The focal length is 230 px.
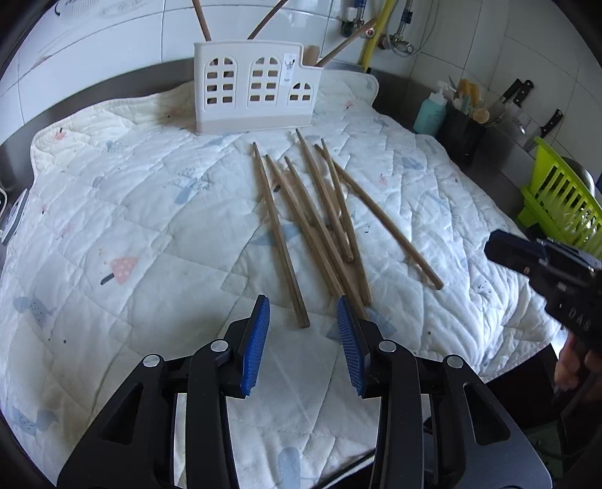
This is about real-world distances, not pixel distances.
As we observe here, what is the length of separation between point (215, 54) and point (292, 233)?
256 millimetres

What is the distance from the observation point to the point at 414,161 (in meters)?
0.332

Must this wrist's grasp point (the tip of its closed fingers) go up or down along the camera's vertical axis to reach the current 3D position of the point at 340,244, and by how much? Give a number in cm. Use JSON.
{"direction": "up", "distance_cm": 3.4}

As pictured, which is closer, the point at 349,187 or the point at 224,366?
the point at 224,366

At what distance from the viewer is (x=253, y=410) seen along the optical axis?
0.342 feet

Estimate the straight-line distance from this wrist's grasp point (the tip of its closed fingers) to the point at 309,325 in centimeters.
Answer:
2.5

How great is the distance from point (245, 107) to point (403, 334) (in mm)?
334

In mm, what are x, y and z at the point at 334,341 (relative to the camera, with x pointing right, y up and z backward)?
(21, -64, -141)

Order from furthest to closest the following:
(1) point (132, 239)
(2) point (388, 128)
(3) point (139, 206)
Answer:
(2) point (388, 128) → (3) point (139, 206) → (1) point (132, 239)

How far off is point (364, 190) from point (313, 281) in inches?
5.37

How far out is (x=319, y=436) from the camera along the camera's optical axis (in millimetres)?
99

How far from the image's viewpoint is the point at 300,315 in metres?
0.149

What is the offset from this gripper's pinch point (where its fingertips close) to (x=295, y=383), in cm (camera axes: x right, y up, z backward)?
(-0.4, -4.8, 1.2)

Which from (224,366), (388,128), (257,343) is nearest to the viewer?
(224,366)

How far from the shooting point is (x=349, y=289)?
0.163 meters

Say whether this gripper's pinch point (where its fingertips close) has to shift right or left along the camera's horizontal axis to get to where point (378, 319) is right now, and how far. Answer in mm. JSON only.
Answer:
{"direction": "right", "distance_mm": 54}

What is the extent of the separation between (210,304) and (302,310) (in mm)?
62

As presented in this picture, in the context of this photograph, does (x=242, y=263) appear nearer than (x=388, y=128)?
Yes

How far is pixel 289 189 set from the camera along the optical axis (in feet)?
0.747

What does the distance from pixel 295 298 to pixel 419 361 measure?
99 millimetres

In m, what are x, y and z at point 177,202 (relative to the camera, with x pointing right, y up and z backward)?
(-0.120, 0.039, -0.197)

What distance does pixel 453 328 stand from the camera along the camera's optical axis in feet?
0.502

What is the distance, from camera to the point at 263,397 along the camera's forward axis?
4.35 inches

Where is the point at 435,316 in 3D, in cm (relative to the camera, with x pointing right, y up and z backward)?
(10.7, -6.0, -15.9)

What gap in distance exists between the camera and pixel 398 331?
14.8 cm

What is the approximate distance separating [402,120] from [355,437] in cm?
67.5

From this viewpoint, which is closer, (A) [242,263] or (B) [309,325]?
(B) [309,325]
